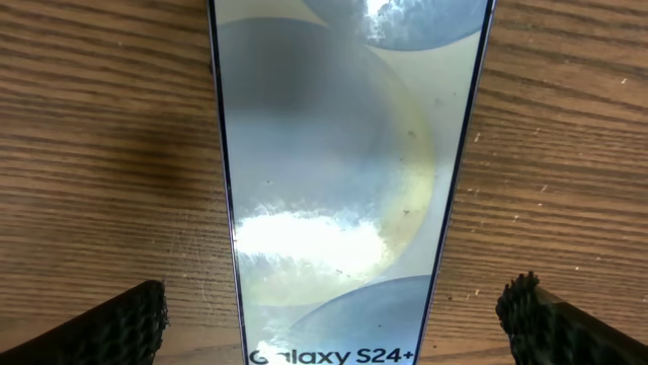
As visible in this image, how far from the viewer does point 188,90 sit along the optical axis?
0.327ft

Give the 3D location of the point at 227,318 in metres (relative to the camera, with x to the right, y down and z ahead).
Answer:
(-0.041, 0.057, 0.138)

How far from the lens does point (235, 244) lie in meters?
0.120

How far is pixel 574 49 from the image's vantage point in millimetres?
101

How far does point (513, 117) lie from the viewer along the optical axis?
0.109 m

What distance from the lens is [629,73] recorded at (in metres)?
0.105

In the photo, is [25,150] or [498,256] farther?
[498,256]

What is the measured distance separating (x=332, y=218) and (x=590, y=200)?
99mm

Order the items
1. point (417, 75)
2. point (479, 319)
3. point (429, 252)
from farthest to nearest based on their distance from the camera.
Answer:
1. point (479, 319)
2. point (429, 252)
3. point (417, 75)

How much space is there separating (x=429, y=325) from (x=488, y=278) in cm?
3.4

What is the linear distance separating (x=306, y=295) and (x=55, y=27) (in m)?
0.118

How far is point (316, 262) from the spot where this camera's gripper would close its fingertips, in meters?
0.029

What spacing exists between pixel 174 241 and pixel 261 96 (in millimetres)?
65

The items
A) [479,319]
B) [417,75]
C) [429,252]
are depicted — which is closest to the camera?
[417,75]

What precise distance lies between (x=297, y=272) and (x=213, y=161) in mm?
51

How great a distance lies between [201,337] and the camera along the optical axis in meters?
0.142

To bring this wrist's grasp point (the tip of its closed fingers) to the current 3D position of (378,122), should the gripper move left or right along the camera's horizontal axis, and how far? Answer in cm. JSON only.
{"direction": "right", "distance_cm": 1.7}

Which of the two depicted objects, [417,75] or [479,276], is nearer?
[417,75]

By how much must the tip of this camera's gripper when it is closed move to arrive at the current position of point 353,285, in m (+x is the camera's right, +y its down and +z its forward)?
(0.012, 0.006, 0.033)

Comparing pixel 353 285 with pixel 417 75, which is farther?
pixel 353 285

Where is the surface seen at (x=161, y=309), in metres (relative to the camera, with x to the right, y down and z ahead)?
(-0.048, 0.037, 0.095)

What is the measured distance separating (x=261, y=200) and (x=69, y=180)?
6.5 centimetres

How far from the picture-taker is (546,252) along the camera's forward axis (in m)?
0.133

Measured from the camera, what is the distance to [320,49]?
0.302 ft

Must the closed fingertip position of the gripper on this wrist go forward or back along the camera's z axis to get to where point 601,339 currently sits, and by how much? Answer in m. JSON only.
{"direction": "back", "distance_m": 0.035}

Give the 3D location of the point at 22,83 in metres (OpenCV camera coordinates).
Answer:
(-0.090, -0.029, 0.097)

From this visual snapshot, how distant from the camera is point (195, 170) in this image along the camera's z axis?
11.0 cm
